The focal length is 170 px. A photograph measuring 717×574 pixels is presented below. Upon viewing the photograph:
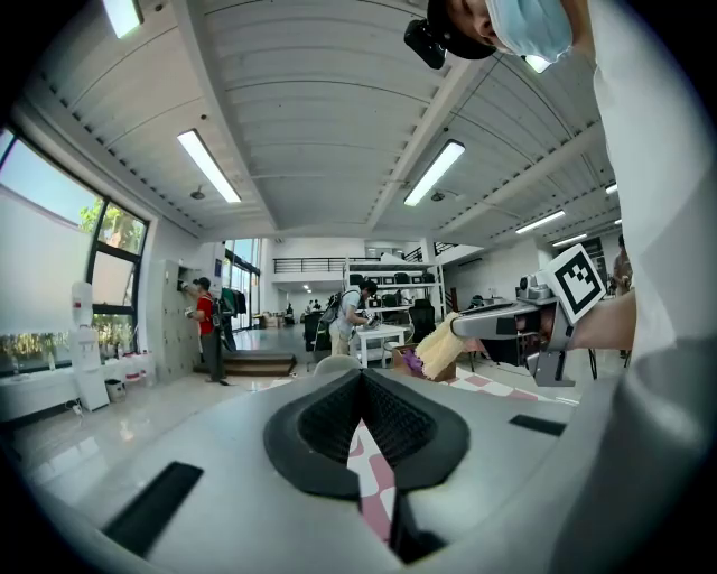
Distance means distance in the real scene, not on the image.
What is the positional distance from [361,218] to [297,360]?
126.75 inches

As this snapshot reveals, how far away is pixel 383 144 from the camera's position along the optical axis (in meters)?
1.638

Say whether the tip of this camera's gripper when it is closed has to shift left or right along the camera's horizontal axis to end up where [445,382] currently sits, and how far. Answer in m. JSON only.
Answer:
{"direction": "right", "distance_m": 0.296}

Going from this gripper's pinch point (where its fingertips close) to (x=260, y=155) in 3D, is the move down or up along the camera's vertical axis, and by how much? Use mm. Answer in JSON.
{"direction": "up", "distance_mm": 1667}

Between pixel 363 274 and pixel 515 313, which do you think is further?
pixel 363 274

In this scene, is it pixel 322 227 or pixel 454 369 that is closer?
pixel 454 369

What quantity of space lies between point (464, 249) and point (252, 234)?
635.0 cm

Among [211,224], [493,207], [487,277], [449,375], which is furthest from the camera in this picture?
[487,277]

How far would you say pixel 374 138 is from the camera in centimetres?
155.8

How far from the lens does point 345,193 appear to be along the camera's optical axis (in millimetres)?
2572

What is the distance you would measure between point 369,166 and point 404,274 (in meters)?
2.056

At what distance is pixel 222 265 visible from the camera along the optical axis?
3910mm

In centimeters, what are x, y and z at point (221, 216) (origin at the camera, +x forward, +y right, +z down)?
(268.8, -277.3, -139.3)

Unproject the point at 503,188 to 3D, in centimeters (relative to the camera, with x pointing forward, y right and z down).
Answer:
(212.6, 246.5, -167.0)

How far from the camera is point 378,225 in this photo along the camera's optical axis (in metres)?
3.733

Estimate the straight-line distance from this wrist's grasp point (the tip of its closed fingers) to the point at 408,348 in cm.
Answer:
61.6

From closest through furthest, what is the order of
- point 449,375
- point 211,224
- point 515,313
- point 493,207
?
point 515,313, point 449,375, point 493,207, point 211,224

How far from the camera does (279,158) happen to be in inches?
67.20

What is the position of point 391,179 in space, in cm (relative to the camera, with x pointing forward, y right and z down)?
(211.4, 44.7, -149.0)

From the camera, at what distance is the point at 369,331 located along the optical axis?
217.6cm

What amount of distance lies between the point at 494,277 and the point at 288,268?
7.219 metres

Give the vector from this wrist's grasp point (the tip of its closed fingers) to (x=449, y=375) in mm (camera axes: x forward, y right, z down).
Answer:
(427, 324, 274)

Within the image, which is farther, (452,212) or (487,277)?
(487,277)

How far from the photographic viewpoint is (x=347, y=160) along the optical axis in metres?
1.892

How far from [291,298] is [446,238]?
5405 millimetres

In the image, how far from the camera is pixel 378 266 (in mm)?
3237

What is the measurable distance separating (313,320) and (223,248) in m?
3.490
